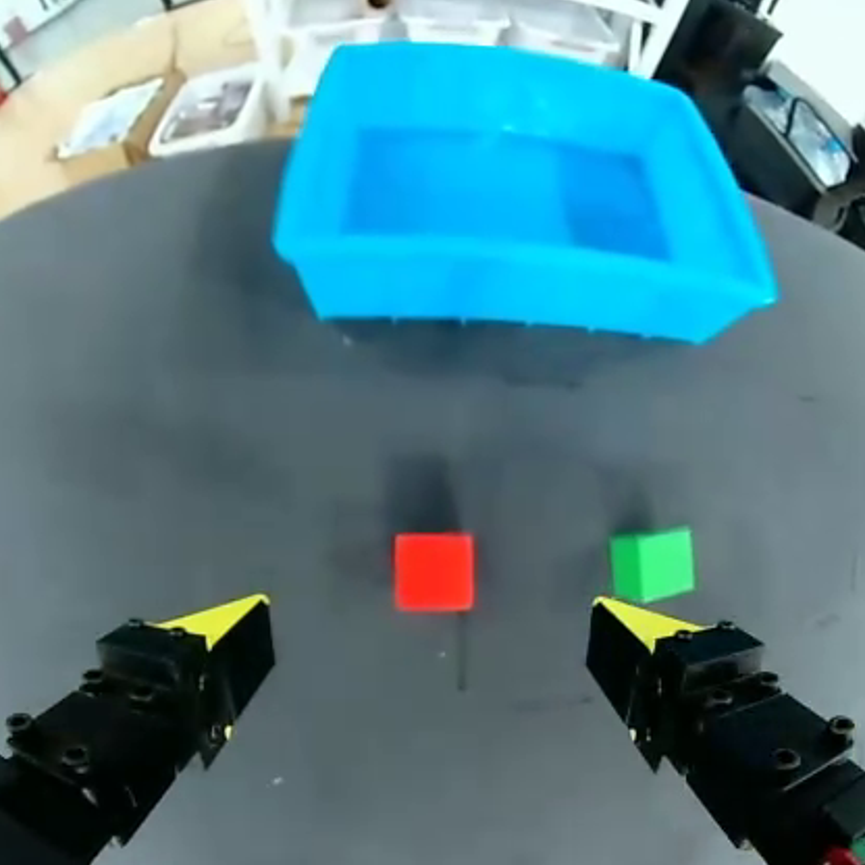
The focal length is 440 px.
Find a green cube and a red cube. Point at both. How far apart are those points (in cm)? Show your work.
Green cube: at (649, 562), depth ≈ 17.2 cm
Red cube: at (433, 562), depth ≈ 16.7 cm
Gap across the image ≈ 9.6 cm
Depth gap = 17.2 - 16.7 = 0.5 cm
Straight-line distance = √(gap across the image² + depth gap²) = √(9.6² + 0.5²) = 9.6 cm
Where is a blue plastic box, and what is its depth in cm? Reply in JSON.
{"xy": [468, 184], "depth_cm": 23.3}
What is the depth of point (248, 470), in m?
0.20
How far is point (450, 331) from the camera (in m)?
0.22
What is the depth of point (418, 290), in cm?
18.5
